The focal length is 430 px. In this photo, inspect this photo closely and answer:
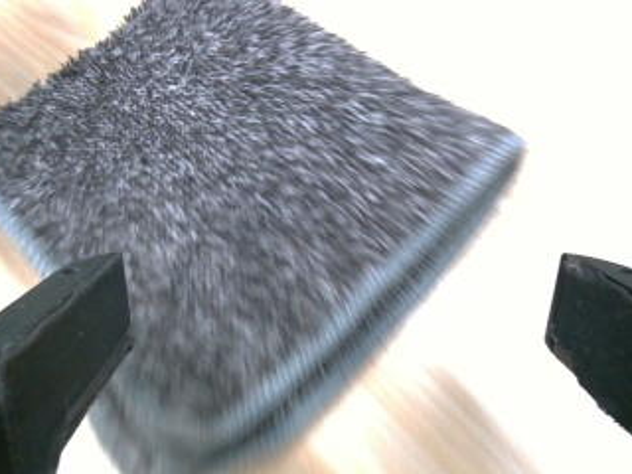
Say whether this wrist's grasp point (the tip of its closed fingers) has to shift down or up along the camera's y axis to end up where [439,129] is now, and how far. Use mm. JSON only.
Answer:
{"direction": "up", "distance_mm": 40}

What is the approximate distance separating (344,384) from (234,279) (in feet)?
0.15

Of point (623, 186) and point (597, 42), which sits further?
point (597, 42)

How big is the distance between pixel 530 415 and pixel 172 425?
91mm

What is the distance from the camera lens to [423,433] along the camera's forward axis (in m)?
0.11

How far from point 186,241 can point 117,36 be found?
3.79 inches

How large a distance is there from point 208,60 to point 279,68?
0.086ft

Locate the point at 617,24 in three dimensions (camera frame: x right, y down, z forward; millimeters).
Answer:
(132, -93, 192)

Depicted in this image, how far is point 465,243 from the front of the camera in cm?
14.0

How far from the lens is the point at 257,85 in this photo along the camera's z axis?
13.6cm

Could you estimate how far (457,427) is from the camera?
0.375 feet

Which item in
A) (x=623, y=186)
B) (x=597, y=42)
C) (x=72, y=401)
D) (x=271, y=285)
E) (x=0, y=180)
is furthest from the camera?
(x=597, y=42)

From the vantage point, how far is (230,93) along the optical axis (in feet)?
0.45

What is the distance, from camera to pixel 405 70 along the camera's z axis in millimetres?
183

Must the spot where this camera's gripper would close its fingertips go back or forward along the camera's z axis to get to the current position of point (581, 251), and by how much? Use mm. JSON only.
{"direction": "forward", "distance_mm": 26}

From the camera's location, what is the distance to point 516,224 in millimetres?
144

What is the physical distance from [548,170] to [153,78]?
141 millimetres

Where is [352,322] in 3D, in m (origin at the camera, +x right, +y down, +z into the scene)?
(0.009, 0.022, 0.112)

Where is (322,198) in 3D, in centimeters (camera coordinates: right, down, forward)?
(0.2, -1.0, 11.2)

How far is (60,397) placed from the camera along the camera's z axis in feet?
0.20

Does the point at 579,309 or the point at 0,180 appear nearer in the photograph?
the point at 579,309

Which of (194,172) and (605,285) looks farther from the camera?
(194,172)

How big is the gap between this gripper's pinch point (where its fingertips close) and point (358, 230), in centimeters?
1.3

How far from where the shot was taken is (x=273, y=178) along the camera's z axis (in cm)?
11.7

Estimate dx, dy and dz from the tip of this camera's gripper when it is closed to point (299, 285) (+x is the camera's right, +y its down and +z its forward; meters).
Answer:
(-0.008, 0.005, -0.012)

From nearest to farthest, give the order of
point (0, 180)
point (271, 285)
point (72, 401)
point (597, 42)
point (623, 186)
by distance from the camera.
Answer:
1. point (72, 401)
2. point (271, 285)
3. point (0, 180)
4. point (623, 186)
5. point (597, 42)

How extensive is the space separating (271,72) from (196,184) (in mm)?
46
